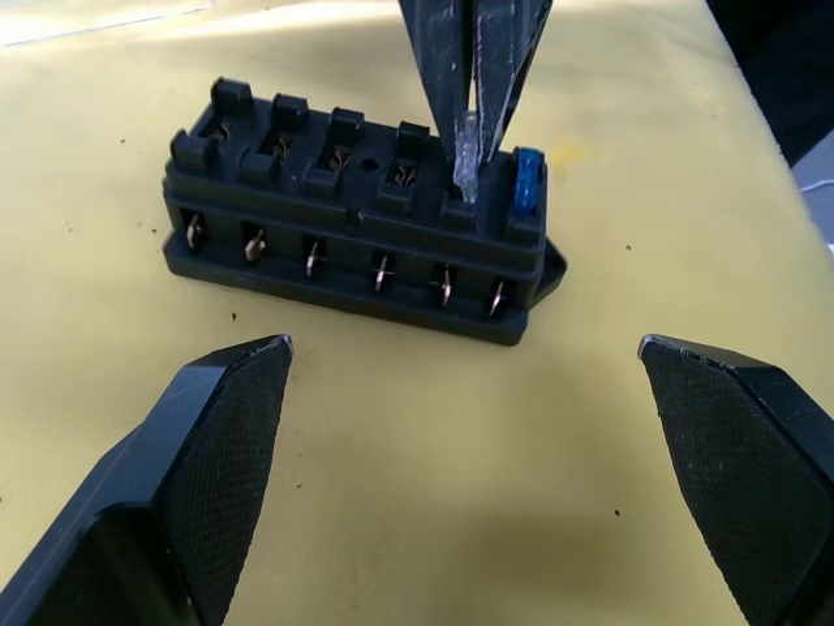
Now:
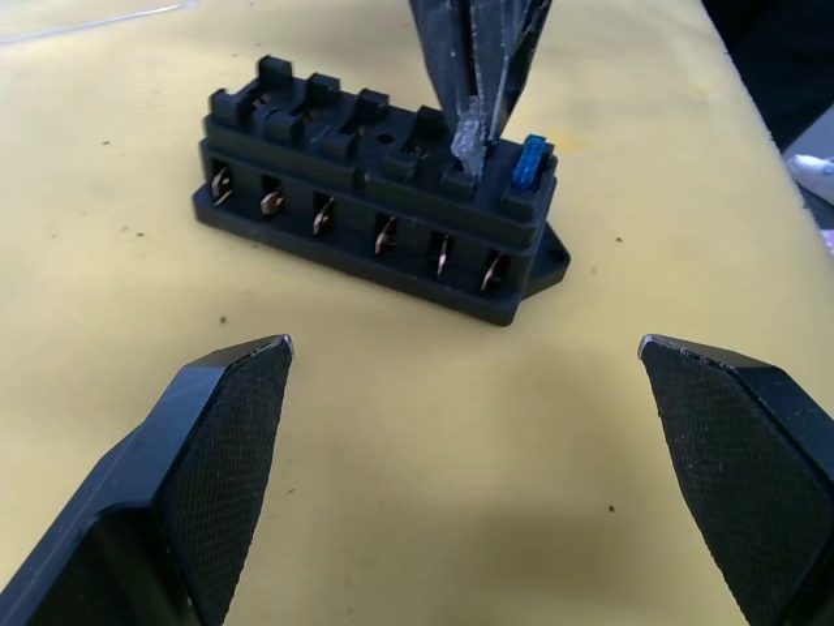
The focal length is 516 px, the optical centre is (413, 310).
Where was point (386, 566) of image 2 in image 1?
out of view
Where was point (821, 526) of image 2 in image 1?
on the gripper
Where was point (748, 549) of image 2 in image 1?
on the gripper
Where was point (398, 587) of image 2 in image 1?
out of view
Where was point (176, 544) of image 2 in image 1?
on the gripper
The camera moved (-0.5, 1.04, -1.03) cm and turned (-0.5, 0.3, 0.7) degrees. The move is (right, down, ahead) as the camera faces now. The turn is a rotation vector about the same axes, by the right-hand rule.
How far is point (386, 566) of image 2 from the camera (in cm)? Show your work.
In image 1: out of view, so can't triangulate
Depth ~ 9.9 cm
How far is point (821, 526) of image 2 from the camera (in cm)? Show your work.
In image 1: it moves with the camera, so can't triangulate
Depth ~ 5.8 cm
